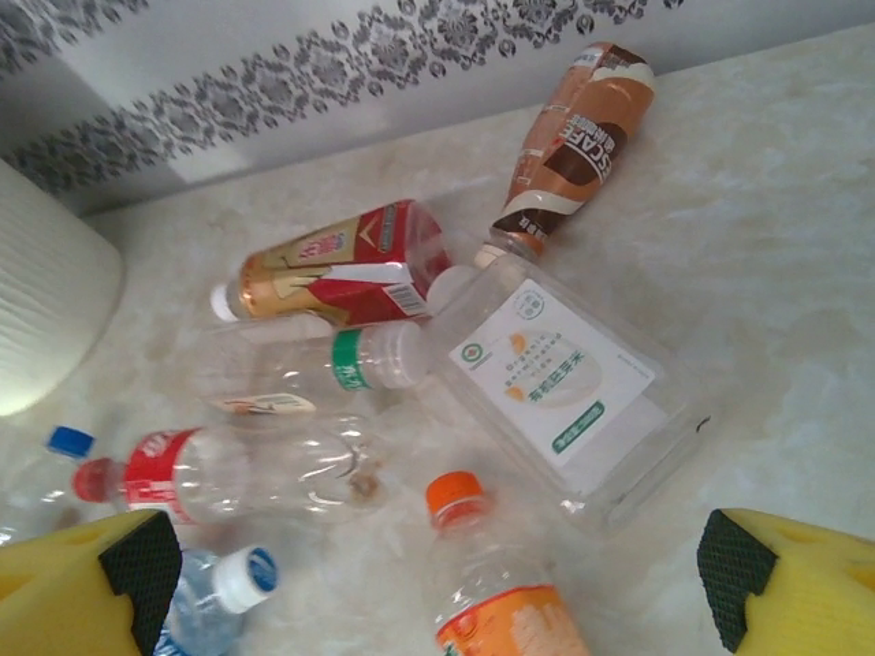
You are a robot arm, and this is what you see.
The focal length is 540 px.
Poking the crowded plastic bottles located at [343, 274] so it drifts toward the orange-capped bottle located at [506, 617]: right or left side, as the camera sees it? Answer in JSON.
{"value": "left"}
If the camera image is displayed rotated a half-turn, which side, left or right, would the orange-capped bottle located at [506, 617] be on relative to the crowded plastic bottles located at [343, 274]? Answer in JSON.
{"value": "left"}
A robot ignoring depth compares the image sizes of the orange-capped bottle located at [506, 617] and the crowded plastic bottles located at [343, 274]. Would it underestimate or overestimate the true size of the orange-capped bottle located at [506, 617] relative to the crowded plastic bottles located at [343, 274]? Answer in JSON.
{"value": "overestimate"}
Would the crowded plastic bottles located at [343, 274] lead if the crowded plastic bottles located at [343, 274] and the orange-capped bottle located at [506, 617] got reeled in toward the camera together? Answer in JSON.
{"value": "no"}
